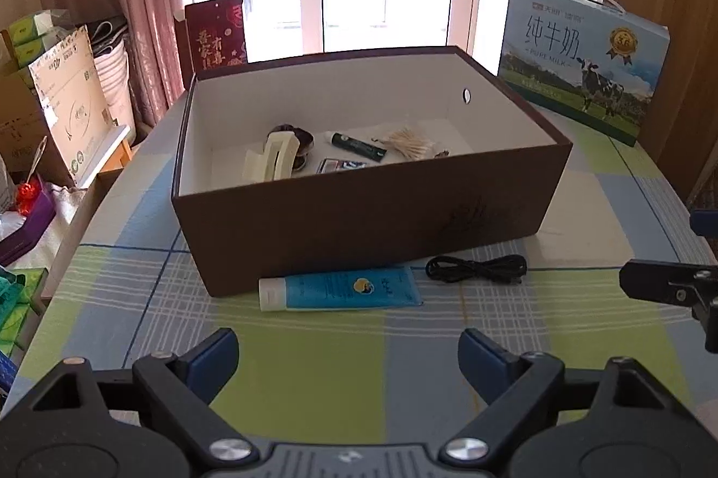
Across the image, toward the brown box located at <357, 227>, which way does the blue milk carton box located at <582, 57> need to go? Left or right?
left
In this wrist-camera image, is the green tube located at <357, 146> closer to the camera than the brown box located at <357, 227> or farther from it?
farther
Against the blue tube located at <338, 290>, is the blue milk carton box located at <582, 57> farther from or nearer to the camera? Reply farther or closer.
farther
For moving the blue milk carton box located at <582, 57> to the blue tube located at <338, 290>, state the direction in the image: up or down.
down
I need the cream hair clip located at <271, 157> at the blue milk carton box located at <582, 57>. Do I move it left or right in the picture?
right
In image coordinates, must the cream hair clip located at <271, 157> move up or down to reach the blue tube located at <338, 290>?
down
